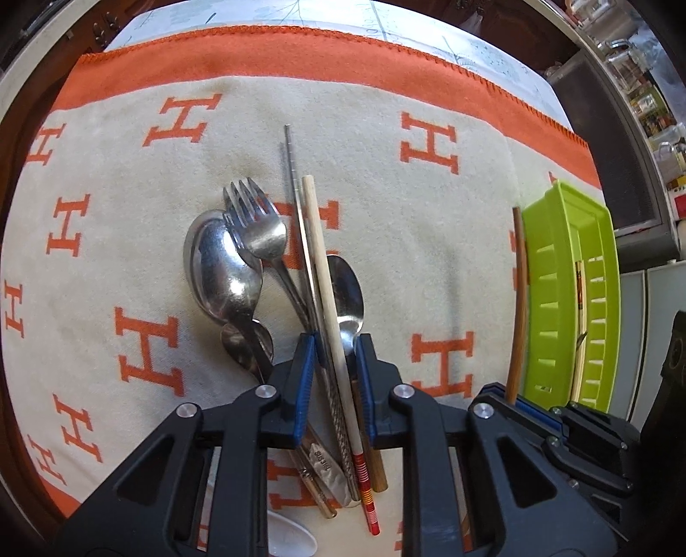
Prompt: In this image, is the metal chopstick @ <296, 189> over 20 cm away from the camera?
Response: No.

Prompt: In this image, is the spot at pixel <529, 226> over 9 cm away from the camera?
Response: Yes.

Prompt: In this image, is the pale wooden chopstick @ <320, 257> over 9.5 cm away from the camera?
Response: Yes.

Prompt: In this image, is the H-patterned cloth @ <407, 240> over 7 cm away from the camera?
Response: Yes.

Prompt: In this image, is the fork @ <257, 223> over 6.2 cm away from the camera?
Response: Yes.

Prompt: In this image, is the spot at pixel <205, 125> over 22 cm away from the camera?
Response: No.

